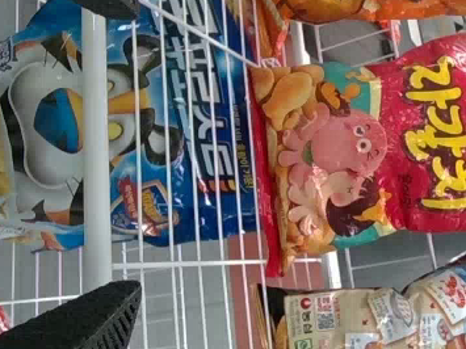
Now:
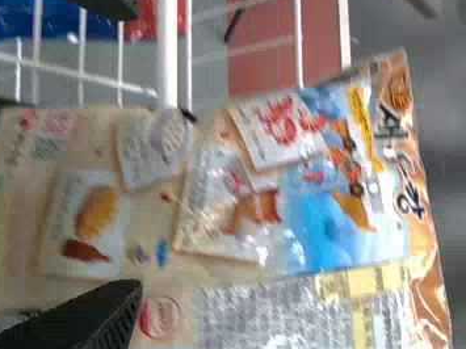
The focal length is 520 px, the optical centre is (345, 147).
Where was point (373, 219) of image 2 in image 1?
out of view
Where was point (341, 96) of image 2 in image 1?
out of view
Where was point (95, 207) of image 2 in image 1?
out of view
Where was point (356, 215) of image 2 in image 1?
out of view
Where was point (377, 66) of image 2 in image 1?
out of view
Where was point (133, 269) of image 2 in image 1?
out of view
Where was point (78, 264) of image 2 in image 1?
out of view
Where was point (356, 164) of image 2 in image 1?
out of view
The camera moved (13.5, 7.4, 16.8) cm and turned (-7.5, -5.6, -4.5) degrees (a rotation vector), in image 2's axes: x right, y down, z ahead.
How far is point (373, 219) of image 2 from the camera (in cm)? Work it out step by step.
Same point in image 1: out of view, so can't triangulate
Estimated depth ≈ 20.5 cm
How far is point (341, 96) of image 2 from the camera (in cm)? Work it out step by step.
Same point in image 1: out of view, so can't triangulate
Estimated depth ≈ 22.0 cm
